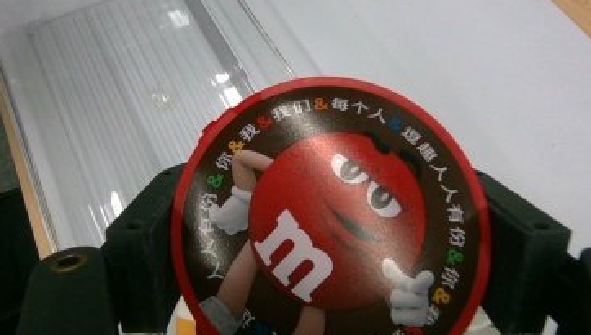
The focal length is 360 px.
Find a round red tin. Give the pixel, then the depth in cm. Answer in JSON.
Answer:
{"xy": [327, 218], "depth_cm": 7.5}

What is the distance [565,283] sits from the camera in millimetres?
65

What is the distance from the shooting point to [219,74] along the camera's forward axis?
30.1cm

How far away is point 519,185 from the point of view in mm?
282

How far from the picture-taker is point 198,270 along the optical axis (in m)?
0.074

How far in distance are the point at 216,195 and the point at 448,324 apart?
0.054 meters

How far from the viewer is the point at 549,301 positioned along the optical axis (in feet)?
0.229

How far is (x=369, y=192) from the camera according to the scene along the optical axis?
7.6cm

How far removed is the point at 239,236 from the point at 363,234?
0.026 meters

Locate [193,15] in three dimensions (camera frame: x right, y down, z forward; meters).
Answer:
(-0.095, -0.141, 0.323)

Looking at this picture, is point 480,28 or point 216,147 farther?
point 480,28

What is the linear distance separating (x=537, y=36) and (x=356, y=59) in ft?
0.599

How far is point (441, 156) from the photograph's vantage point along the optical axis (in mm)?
76

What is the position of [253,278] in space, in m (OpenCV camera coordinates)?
(-0.009, 0.023, 0.073)

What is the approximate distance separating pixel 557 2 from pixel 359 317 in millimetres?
448

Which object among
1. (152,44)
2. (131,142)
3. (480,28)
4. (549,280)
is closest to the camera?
(549,280)

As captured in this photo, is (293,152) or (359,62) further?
(359,62)

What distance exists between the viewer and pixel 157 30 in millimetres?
314
